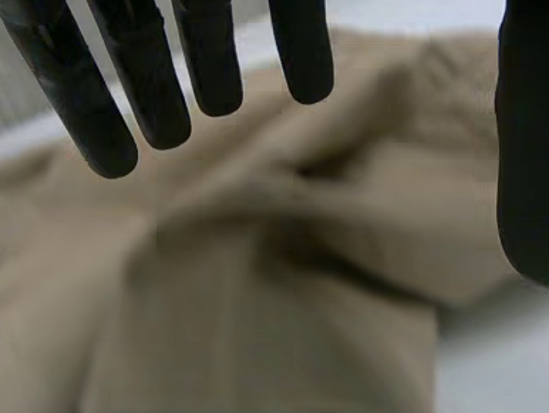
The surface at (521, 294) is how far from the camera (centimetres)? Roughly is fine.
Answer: Its depth is about 22 centimetres.
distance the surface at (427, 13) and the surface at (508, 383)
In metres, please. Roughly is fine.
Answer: Just about 0.51 metres.
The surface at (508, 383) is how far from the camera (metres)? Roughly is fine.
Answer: That's 0.19 metres.
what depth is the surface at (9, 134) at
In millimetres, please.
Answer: Roughly 688 millimetres.
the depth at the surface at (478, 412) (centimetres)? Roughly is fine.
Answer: About 18 centimetres.
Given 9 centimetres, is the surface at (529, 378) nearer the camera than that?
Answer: No
